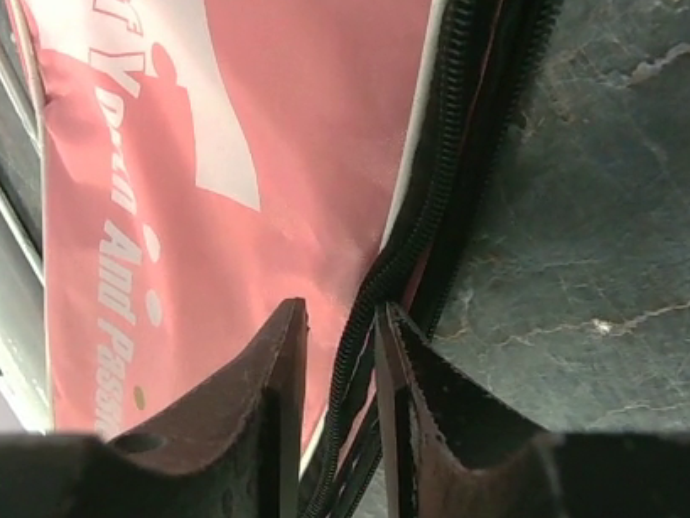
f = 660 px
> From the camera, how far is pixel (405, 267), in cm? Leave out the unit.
14.2
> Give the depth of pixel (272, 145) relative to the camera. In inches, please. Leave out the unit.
6.1
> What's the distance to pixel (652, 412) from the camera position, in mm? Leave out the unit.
125
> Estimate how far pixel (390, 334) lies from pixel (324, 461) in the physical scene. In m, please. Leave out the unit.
0.079
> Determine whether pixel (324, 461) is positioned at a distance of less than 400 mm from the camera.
yes
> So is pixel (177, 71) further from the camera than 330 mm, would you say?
no
